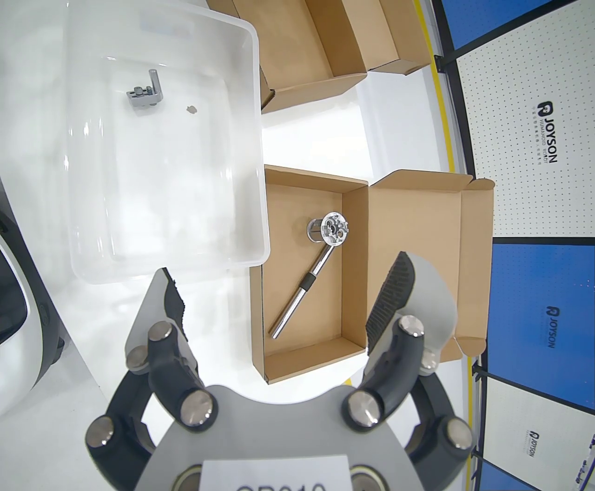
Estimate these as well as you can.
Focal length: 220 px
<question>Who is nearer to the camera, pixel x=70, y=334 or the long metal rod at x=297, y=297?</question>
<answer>Pixel x=70, y=334</answer>
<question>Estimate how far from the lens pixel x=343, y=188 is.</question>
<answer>Approximately 415 millimetres</answer>
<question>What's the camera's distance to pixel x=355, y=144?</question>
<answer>Approximately 473 millimetres</answer>
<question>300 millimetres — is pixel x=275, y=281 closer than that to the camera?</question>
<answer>No</answer>
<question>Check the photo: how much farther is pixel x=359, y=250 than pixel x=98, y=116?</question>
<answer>Approximately 153 millimetres</answer>
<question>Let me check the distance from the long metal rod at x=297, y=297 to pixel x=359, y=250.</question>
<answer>Approximately 145 millimetres</answer>
